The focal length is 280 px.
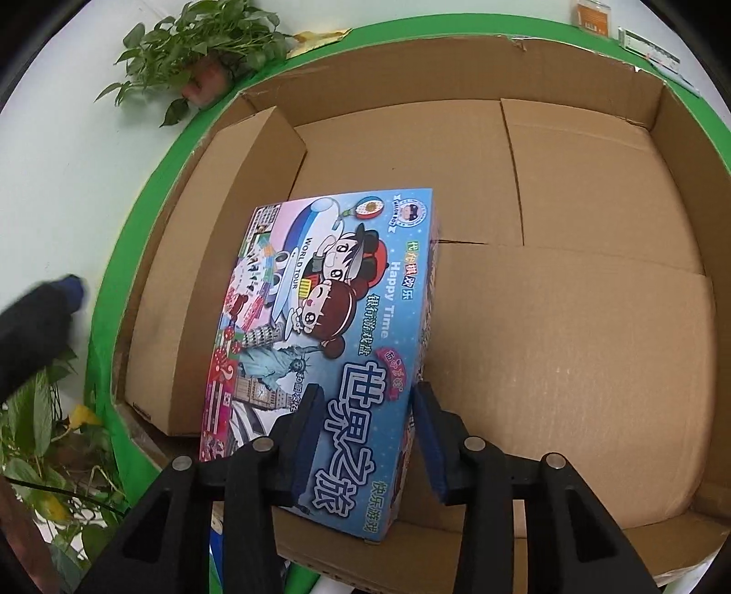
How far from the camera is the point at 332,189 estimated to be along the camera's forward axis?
218 mm

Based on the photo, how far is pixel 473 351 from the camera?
5.77 inches

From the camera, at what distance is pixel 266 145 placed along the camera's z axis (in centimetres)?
20.6

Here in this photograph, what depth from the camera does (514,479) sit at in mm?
65

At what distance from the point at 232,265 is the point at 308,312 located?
8.3 centimetres

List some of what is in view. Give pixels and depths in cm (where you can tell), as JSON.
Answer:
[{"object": "colourful board game box", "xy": [347, 297], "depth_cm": 14.4}, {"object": "large open cardboard box", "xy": [571, 320], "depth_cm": 13.2}, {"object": "potted plant", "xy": [201, 50]}]

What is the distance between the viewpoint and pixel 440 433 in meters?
0.084

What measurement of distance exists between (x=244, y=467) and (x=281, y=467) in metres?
0.011

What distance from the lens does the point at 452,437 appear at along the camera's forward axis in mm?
82

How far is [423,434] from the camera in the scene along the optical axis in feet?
0.313

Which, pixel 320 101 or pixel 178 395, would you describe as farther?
pixel 320 101

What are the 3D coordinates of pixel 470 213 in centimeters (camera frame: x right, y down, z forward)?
(6.8, -7.0, 16.9)

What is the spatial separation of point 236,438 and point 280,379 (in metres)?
0.050

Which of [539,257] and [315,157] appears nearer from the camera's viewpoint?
[539,257]

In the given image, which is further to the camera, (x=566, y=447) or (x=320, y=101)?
(x=320, y=101)

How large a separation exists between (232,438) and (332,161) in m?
0.237

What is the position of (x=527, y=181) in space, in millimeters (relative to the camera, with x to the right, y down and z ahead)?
(115, -99, 162)

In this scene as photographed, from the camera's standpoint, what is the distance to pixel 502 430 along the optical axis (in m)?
0.129
